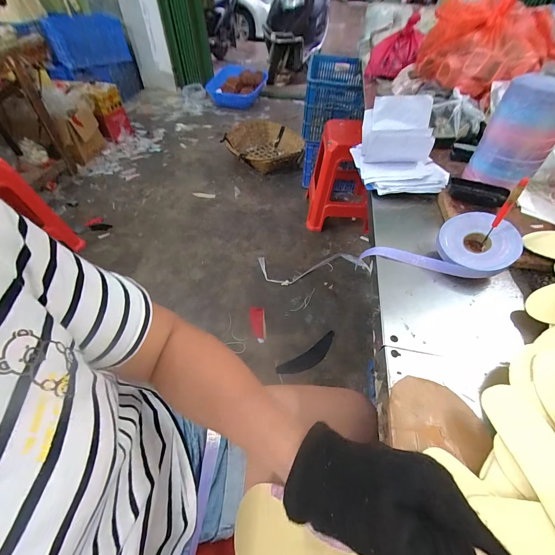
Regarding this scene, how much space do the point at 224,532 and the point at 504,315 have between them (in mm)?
493

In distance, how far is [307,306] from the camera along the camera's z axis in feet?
4.158

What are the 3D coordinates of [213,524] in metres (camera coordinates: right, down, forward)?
(-0.085, 0.331, 0.361)

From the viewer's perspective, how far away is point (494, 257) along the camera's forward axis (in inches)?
16.49

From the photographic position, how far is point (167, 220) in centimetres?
164.6

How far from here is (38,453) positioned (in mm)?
140

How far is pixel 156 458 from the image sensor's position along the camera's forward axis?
11.42 inches

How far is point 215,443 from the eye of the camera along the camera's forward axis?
37.8 centimetres

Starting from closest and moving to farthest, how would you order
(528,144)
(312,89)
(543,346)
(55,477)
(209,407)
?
(55,477) → (209,407) → (543,346) → (528,144) → (312,89)

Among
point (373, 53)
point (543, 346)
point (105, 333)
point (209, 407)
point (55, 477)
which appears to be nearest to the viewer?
point (55, 477)

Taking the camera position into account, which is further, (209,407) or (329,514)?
(209,407)

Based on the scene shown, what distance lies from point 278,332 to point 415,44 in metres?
1.237

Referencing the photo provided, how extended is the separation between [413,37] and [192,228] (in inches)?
49.91

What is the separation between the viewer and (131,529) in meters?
0.225

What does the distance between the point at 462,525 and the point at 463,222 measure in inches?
17.45

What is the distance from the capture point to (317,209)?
5.067 feet

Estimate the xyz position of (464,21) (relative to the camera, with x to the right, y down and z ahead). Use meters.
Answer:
(0.476, -0.652, 0.697)

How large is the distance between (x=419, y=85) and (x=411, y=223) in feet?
1.843

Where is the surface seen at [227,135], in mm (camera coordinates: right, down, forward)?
(-384, -1088, 2100)

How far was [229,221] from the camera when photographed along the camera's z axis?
5.348 ft

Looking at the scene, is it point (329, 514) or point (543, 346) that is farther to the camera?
point (543, 346)

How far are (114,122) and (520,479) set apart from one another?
116.99 inches

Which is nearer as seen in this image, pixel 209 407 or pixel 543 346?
pixel 209 407
